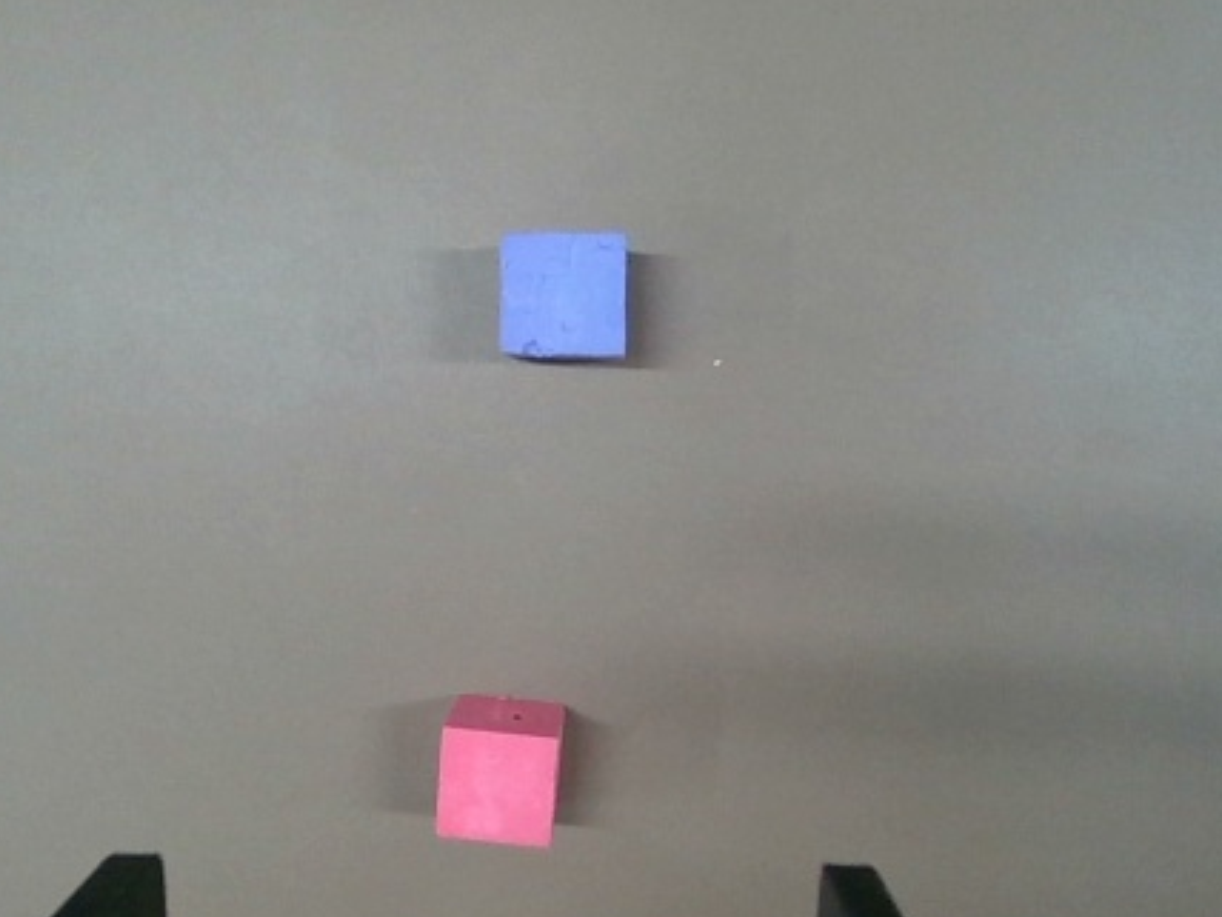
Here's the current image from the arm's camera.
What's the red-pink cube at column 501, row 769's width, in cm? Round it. 6 cm
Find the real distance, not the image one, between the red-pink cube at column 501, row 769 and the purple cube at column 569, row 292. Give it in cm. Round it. 24 cm
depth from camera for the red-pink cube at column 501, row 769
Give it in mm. 567 mm
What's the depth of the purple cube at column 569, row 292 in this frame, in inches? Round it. 21 in
